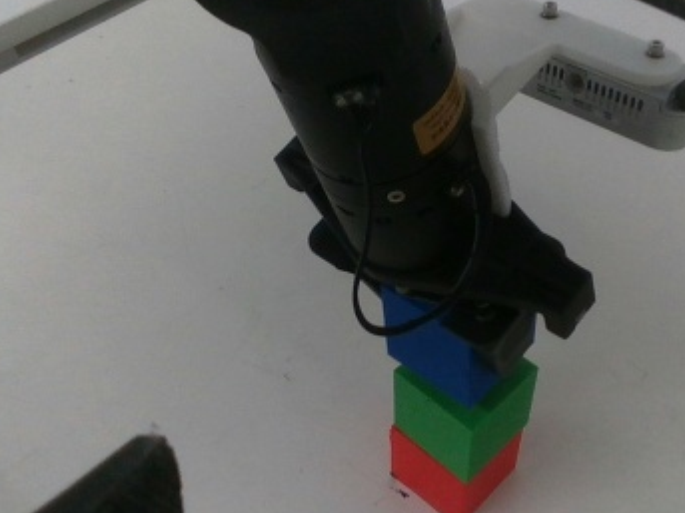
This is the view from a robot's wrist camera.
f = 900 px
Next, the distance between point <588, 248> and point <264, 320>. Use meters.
0.221 meters
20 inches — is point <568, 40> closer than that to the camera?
yes
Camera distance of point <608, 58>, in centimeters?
29.8 centimeters
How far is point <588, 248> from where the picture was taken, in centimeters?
59.9 centimeters
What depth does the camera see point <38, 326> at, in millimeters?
574 millimeters
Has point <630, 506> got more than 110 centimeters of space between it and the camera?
no
